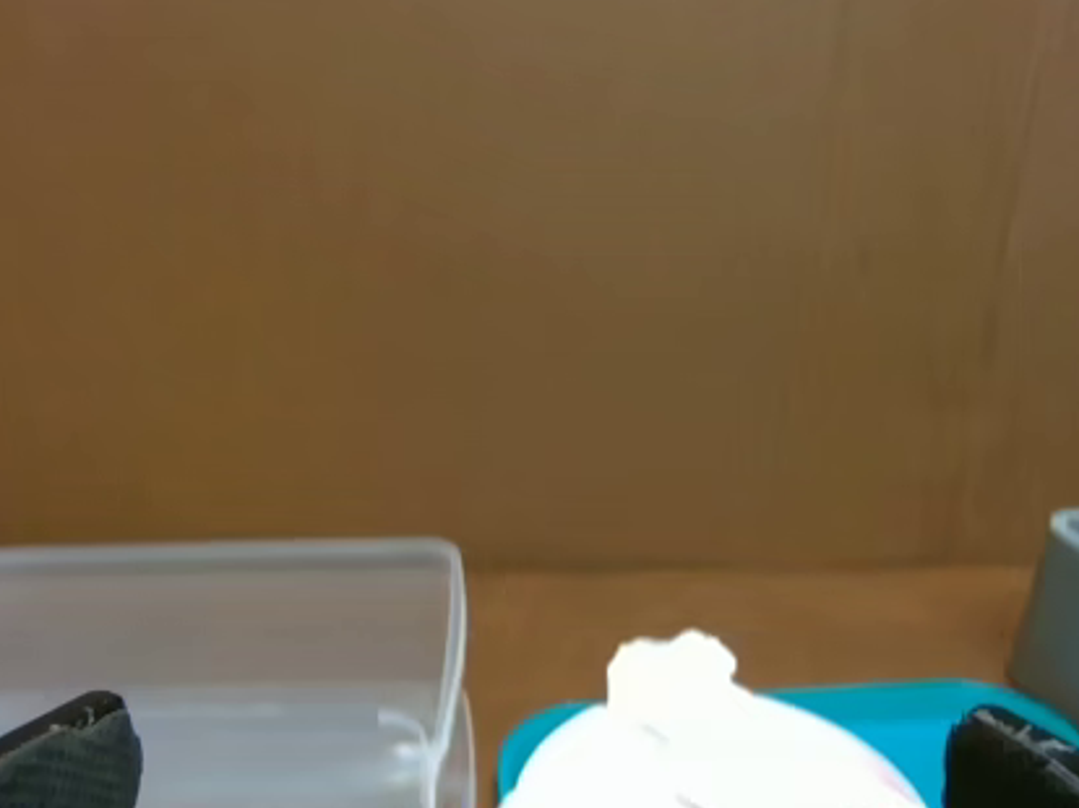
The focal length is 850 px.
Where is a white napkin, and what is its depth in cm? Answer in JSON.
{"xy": [691, 746], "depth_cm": 40.4}
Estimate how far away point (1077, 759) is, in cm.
7.8
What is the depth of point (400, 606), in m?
0.47
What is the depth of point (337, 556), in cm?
45.8
